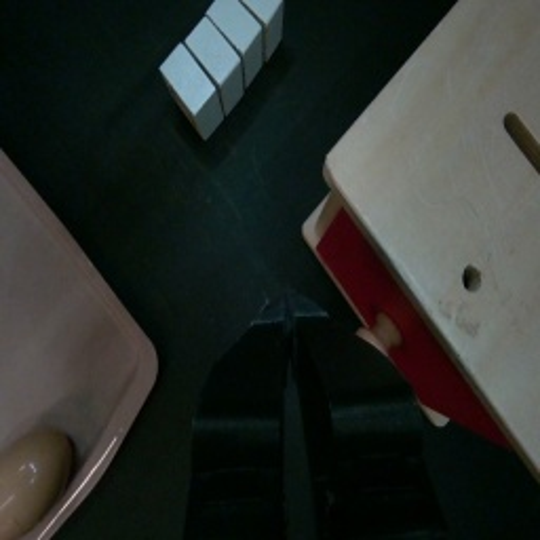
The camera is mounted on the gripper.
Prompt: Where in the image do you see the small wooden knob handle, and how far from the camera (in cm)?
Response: (382, 332), 19.3 centimeters

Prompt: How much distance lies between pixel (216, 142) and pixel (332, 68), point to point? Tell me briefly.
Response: Approximately 11.3 centimeters.

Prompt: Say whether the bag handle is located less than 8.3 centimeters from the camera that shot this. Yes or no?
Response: I can't answer that: there isn't a bag handle in the photo.

